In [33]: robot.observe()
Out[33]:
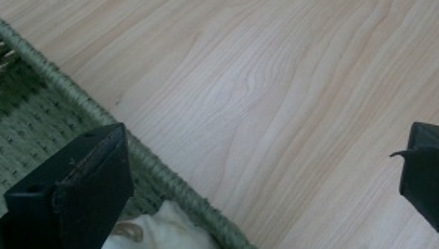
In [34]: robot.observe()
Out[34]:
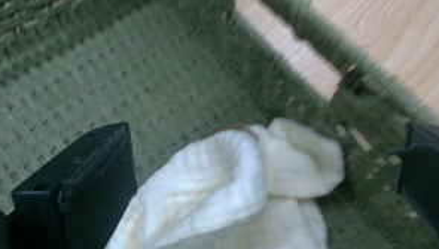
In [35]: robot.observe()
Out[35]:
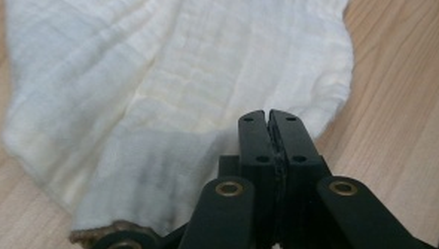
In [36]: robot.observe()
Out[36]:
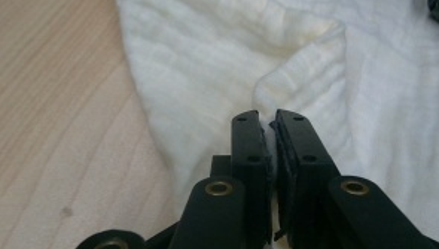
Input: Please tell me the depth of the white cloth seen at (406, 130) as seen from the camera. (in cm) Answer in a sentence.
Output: The distance between the lens and the white cloth seen at (406, 130) is 13.5 centimeters.
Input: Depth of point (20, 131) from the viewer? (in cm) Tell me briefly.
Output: In camera coordinates, point (20, 131) has a depth of 13.9 centimeters.
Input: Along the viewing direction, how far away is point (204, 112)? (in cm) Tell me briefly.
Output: The camera sees point (204, 112) at a depth of 12.9 centimeters.
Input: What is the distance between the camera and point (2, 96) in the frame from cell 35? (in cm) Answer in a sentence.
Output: The depth at point (2, 96) in the frame from cell 35 is 14.0 centimeters.
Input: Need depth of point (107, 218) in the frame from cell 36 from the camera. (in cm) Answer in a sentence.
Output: The z-distance from the camera to point (107, 218) in the frame from cell 36 is 12.2 centimeters.
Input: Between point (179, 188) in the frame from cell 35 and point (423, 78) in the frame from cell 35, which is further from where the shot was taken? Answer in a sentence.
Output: Of point (423, 78) in the frame from cell 35 and point (179, 188) in the frame from cell 35, the camera is farther from point (423, 78) in the frame from cell 35.
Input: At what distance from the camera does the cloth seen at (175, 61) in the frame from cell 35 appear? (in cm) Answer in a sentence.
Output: The z-distance from the camera to the cloth seen at (175, 61) in the frame from cell 35 is 14.5 centimeters.
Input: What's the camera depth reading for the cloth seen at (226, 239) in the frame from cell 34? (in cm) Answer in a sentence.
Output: From where the picture was taken, the cloth seen at (226, 239) in the frame from cell 34 is about 17.7 centimeters away.
